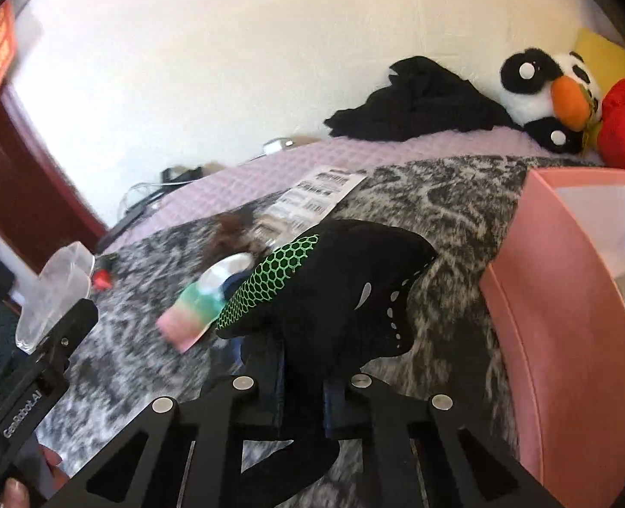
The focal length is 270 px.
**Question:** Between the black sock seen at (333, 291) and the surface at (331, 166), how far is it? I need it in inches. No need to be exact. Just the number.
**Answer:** 13

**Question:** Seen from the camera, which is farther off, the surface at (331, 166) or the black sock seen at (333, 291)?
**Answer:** surface at (331, 166)

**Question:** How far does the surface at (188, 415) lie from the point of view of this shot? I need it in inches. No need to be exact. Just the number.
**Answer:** 2

